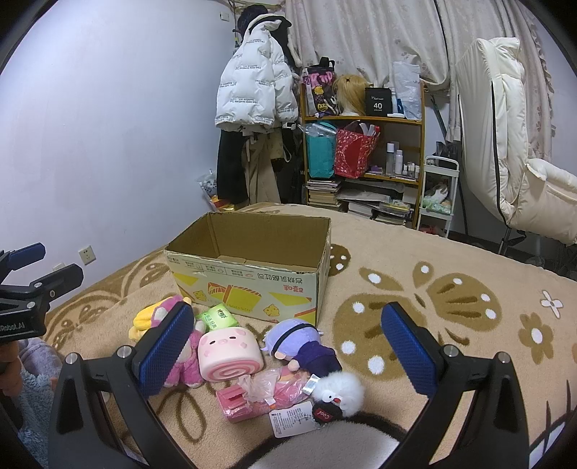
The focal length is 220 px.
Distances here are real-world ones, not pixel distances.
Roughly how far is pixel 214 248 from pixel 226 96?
0.856 m

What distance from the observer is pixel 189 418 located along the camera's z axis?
7.14 inches

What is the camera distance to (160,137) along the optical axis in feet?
3.479

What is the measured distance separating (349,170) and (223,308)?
3.345ft

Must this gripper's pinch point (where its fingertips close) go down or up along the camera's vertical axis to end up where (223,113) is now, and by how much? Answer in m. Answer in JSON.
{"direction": "up", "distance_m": 0.640}

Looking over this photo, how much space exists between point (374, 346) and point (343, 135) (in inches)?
41.17

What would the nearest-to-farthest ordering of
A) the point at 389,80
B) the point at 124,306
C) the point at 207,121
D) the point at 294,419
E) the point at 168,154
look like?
the point at 294,419, the point at 124,306, the point at 389,80, the point at 168,154, the point at 207,121

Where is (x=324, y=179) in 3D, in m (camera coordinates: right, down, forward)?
(0.220, -0.353, 1.269)

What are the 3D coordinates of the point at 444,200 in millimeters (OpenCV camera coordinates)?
(844, -212, 967)

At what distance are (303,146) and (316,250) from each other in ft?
3.307

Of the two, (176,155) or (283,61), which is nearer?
(283,61)

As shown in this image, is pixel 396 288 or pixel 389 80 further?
pixel 389 80

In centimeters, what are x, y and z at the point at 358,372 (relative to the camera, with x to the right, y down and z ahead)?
(9.0, 16.8, 23.6)

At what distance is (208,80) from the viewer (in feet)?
3.823

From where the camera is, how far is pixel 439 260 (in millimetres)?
416

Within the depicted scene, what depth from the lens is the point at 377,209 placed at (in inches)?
47.19

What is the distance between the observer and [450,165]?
83.8cm

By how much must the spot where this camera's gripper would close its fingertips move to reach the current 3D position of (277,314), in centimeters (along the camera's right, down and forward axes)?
(-1.6, 7.1, 17.9)

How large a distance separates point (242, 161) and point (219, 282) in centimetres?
109.5

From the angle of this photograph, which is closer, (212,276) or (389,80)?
(212,276)

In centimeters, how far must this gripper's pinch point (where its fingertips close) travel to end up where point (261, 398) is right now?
15.6

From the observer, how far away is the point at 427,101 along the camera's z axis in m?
0.937

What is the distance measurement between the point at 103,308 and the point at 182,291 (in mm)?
230

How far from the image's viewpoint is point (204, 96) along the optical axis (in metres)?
1.187

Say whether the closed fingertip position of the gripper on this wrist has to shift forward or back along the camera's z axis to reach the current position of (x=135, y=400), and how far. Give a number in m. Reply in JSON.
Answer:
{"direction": "back", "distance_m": 0.090}

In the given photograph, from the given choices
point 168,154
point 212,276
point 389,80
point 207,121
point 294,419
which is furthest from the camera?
point 207,121

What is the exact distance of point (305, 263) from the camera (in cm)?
42.1
